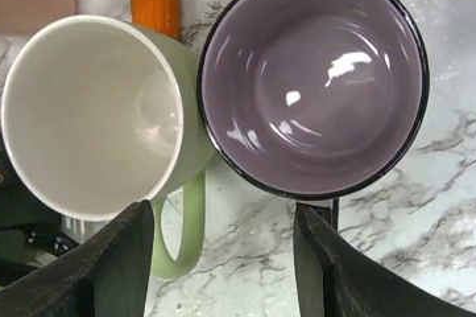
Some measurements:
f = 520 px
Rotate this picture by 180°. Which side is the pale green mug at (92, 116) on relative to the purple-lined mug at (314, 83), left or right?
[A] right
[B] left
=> [A] right
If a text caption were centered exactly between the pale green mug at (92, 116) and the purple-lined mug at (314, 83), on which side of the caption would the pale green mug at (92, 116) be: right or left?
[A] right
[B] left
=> [B] left
